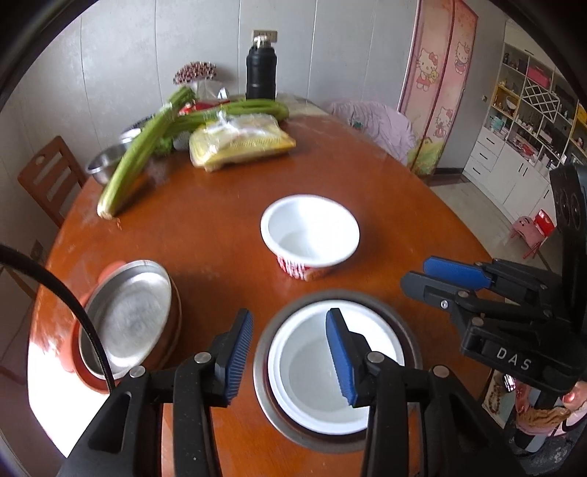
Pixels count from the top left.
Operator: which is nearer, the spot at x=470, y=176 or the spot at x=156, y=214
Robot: The spot at x=156, y=214.
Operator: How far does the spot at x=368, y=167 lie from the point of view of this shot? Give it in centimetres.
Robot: Around 45.5 cm.
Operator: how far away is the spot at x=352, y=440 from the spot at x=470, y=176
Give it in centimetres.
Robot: Around 330.1 cm.
